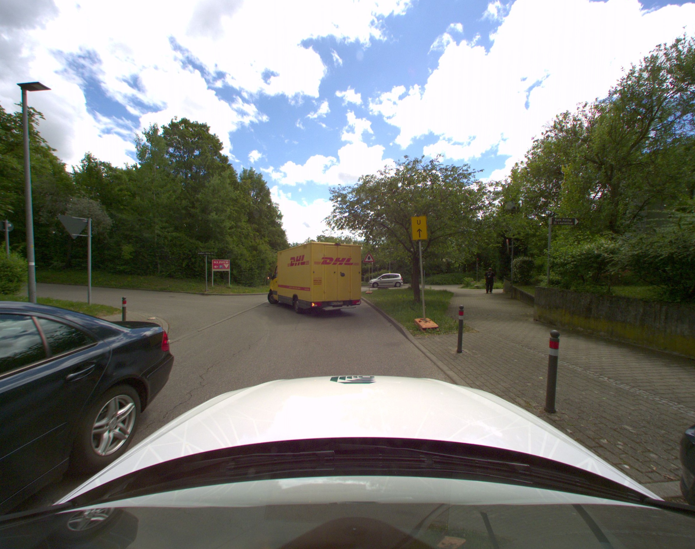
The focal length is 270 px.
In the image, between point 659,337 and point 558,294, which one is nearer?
point 659,337

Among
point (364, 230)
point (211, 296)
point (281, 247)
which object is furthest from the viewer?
point (281, 247)

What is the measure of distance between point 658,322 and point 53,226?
2952cm

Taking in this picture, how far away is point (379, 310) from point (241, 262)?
50.2 ft

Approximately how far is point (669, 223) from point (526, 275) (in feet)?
33.1

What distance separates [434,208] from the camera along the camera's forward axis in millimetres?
10256

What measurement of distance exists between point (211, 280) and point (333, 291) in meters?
15.1

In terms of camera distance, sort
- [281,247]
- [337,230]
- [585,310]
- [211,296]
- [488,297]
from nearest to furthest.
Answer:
[585,310]
[337,230]
[488,297]
[211,296]
[281,247]

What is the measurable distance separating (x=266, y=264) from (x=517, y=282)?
19.8 meters

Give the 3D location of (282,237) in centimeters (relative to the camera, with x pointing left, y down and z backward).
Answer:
(840, -471, -3505)

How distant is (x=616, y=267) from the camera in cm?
547

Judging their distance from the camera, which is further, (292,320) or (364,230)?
(364,230)

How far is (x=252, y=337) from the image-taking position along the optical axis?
6.76 metres

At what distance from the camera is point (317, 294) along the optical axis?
946cm

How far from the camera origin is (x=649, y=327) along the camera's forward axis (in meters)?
5.05

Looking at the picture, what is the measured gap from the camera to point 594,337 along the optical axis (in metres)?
5.73

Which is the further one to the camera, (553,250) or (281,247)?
(281,247)

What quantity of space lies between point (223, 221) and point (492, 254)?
2995 centimetres

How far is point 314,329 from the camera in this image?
771 cm

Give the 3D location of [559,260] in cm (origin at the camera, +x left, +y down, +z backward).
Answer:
(-537, -36, -684)

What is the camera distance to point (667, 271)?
472cm

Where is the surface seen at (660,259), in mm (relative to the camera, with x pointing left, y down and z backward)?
(-5438, -256, -4679)

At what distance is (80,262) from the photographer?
755 inches
